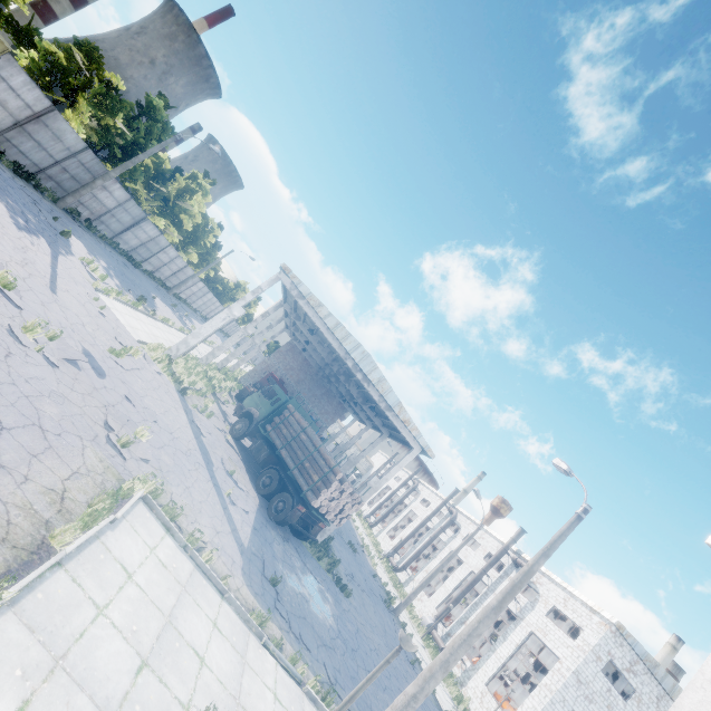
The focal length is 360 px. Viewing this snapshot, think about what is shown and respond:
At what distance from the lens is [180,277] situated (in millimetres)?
43202

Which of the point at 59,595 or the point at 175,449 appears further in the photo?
the point at 175,449

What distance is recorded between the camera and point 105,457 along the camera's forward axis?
8.17 meters

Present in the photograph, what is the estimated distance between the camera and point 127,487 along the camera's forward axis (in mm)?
7833

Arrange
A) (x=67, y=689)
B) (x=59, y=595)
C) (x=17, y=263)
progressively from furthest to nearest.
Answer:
1. (x=17, y=263)
2. (x=59, y=595)
3. (x=67, y=689)

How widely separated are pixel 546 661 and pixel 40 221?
60.5 metres

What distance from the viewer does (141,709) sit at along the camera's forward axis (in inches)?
191

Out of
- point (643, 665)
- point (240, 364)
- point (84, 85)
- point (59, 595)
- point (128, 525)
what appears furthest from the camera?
point (240, 364)

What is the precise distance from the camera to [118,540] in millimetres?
6696

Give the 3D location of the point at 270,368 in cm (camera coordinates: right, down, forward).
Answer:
(-961, 154, 4039)

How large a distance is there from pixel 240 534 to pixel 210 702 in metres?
5.99

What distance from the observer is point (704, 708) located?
4.72 meters

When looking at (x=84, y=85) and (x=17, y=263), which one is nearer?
(x=17, y=263)

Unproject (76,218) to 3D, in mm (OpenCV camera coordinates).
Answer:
(-18992, -9326, 24309)

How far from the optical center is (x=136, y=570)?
6.56 meters

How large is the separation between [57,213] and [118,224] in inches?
327

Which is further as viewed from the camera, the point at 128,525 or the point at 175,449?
the point at 175,449

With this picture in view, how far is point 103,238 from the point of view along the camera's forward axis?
2737cm

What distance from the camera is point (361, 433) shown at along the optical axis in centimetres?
3382

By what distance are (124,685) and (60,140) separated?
84.2ft

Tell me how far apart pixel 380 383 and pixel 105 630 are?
16595mm

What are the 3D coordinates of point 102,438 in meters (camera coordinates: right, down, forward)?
(-6.09, 1.99, 8.59)

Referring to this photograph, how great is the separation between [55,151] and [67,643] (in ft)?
83.0
